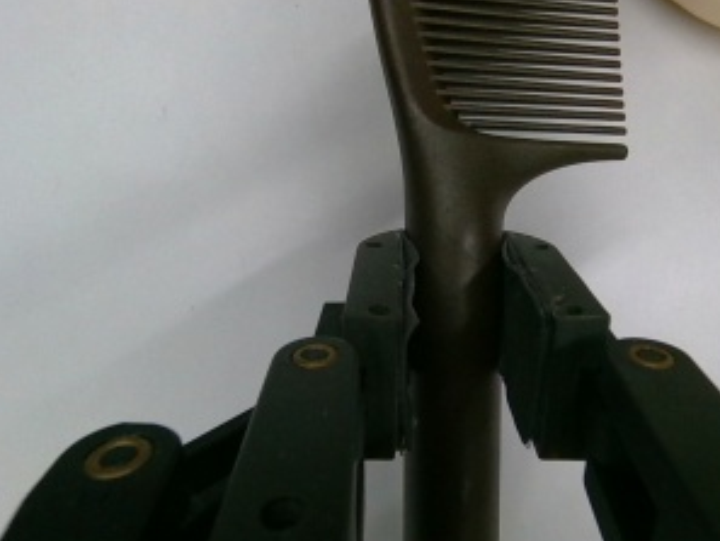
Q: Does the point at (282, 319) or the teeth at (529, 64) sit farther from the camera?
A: point at (282, 319)
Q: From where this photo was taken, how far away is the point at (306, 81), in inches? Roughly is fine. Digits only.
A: 6
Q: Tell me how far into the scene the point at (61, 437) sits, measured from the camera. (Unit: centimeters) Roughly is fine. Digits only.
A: 14
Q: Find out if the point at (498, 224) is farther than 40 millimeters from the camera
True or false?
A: true
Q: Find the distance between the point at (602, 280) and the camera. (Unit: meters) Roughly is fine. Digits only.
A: 0.14
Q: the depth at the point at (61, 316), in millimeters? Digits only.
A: 142
